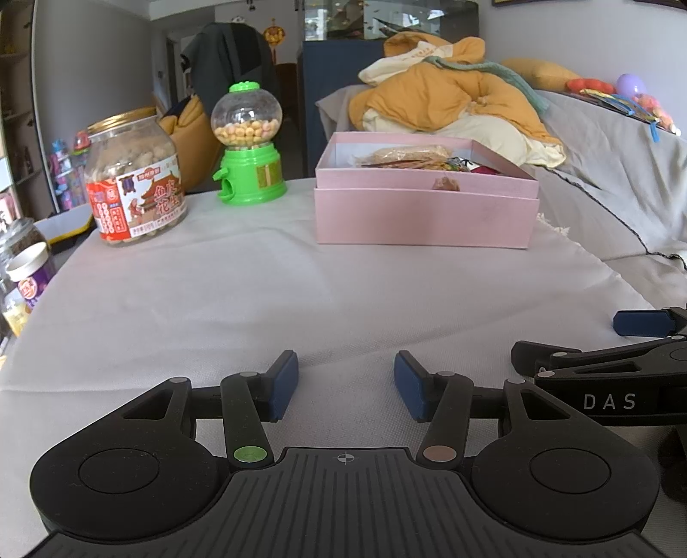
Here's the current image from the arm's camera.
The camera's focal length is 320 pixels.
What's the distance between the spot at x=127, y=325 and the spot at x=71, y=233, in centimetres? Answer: It's about 65.0 centimetres.
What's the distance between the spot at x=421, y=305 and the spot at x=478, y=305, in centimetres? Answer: It's about 4.0 centimetres.
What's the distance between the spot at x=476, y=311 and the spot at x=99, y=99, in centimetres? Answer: It's about 390.9 centimetres.
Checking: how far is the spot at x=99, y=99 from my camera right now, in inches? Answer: The depth is 87.9 inches.
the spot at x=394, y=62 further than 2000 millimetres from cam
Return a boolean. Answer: False
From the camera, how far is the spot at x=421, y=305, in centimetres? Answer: The depth is 20.6 centimetres.
